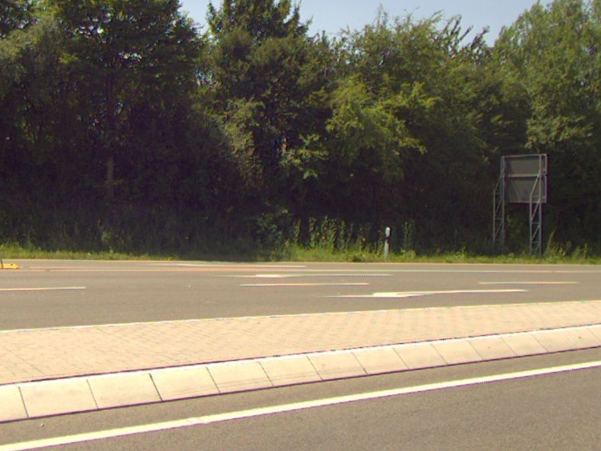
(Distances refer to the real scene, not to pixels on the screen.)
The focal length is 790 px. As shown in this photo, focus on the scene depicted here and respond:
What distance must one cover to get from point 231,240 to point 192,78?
7362mm

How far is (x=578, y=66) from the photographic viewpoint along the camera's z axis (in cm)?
3653

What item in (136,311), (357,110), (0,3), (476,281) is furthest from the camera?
(357,110)

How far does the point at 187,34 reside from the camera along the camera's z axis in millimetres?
26779

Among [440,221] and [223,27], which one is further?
[440,221]

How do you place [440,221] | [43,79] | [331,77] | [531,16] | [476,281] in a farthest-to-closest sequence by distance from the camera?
[531,16]
[440,221]
[331,77]
[43,79]
[476,281]

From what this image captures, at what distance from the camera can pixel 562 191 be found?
4097 centimetres

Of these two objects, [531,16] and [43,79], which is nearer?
[43,79]

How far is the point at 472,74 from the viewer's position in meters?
37.5

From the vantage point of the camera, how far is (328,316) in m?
8.37

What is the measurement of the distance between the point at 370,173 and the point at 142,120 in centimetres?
1126

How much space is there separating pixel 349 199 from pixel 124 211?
10.8 meters

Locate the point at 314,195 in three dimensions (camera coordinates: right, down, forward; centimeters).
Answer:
(45, -122, 3291)

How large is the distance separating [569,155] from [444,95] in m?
7.89

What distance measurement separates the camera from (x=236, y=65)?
3161 cm

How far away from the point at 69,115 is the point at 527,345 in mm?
26719

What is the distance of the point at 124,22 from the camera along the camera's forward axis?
2557 centimetres

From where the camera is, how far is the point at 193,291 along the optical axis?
11.5 meters

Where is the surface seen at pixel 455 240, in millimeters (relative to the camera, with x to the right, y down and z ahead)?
(6203, 575, 34227)

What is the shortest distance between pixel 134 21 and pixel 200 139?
15.7 feet

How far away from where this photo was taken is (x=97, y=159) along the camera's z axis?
1140 inches

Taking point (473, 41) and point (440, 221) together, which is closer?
point (440, 221)

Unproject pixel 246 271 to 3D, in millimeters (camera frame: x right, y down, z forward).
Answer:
(-1064, 854, 15177)
